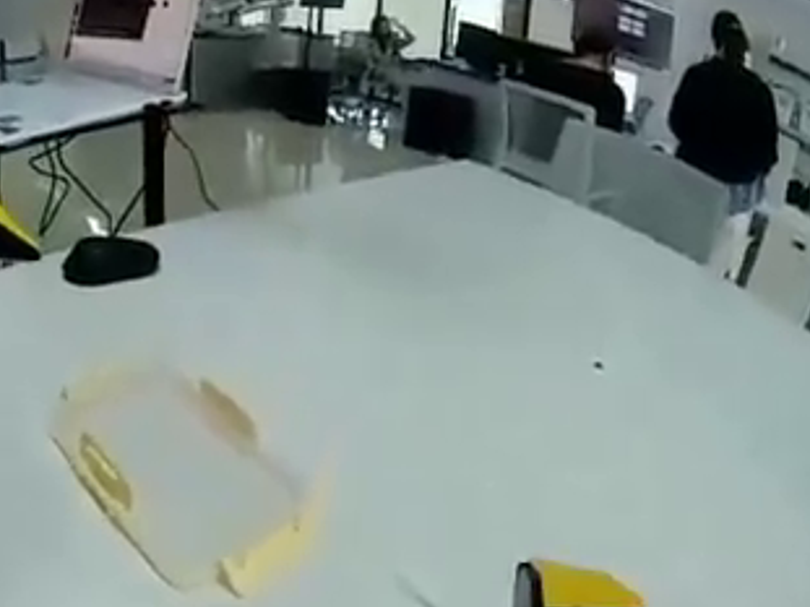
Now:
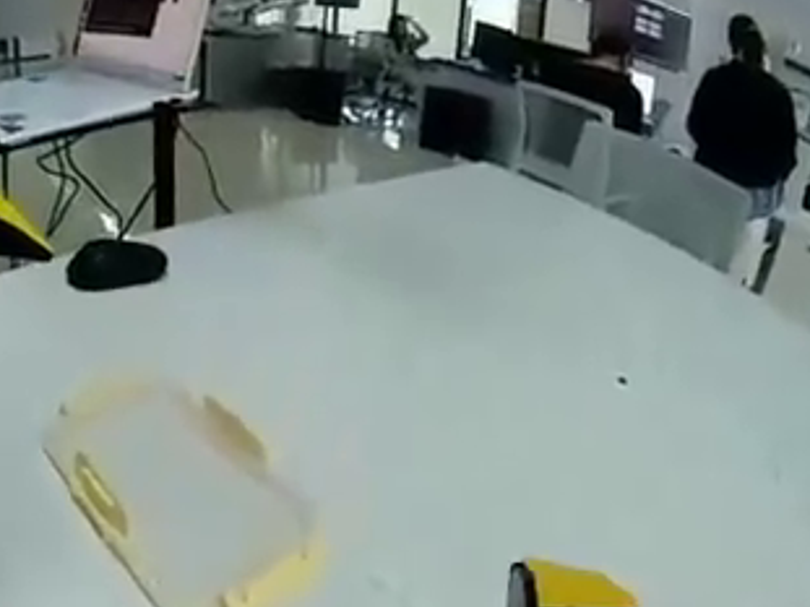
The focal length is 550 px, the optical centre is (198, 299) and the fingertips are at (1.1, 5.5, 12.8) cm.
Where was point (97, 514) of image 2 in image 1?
[101, 489]
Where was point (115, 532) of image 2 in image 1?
[119, 506]
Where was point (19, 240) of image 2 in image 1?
[8, 241]
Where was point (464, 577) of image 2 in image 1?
[456, 551]
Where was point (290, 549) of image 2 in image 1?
[283, 521]
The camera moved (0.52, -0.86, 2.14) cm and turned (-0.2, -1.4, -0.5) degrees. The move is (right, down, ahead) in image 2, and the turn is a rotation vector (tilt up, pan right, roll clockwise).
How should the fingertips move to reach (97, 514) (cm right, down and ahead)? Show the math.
Match in image 1: (101, 489)
Lens distortion: too large to triangulate
Depth ≈ 29.4 cm
Right of the camera ≈ -5.7 cm
Down from the camera ≈ 12.3 cm
Offset = (right, down, depth) − fingertips = (-5.7, 12.3, 29.4) − (1.1, 5.5, 12.8) = (-6.8, 6.8, 16.6) cm
Would the fingertips close on that exact spot? no
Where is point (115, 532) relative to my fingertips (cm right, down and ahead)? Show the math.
Match in image 1: (119, 506)
Lens distortion: too large to triangulate
Depth ≈ 28.4 cm
Right of the camera ≈ -4.6 cm
Down from the camera ≈ 13.0 cm
Offset = (right, down, depth) − fingertips = (-4.6, 13.0, 28.4) − (1.1, 5.5, 12.8) = (-5.7, 7.5, 15.6) cm
Would the fingertips close on that exact spot? no
